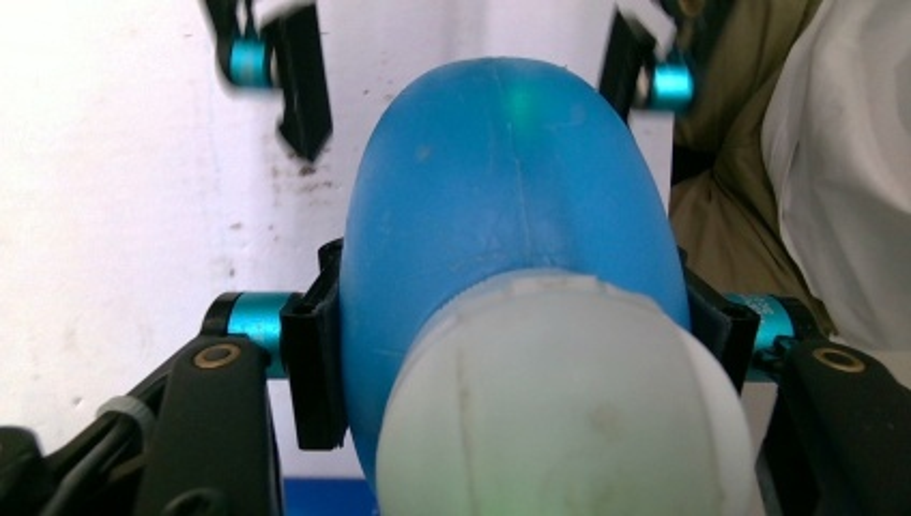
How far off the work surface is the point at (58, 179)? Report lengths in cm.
0.0 cm.

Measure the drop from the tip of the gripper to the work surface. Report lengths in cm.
20.0 cm.

